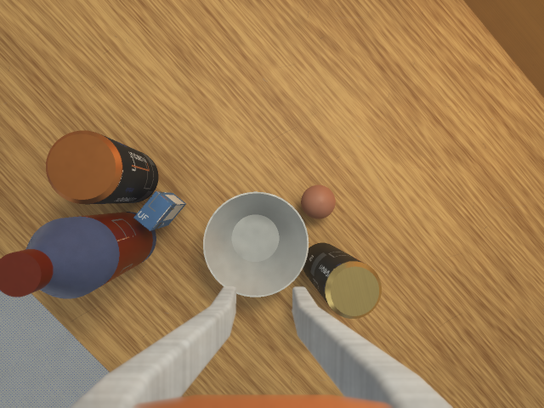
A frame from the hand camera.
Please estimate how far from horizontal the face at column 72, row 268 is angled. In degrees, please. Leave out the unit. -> 61
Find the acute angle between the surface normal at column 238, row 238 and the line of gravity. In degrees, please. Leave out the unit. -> 0
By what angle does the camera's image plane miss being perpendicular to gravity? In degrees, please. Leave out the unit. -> 4
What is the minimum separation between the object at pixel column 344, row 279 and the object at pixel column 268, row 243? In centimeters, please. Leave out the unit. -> 0.8
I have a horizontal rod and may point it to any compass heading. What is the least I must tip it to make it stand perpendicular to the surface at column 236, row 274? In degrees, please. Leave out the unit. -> 25
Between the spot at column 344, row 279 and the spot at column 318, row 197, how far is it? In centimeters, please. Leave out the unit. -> 11.8
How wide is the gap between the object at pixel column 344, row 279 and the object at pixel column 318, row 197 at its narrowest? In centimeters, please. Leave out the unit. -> 3.3
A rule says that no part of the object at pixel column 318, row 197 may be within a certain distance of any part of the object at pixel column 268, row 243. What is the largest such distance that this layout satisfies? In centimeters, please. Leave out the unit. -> 2.4
